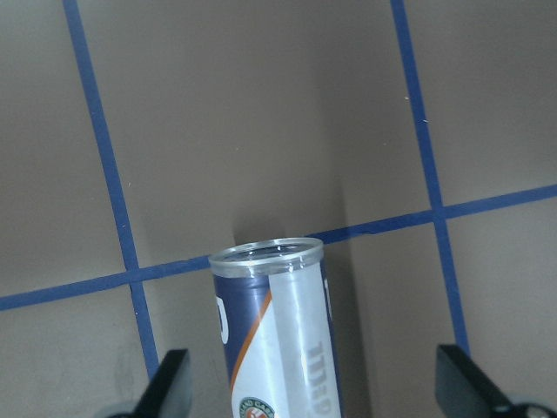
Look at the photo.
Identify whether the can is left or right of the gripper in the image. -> left
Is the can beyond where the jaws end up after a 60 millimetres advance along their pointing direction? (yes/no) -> yes
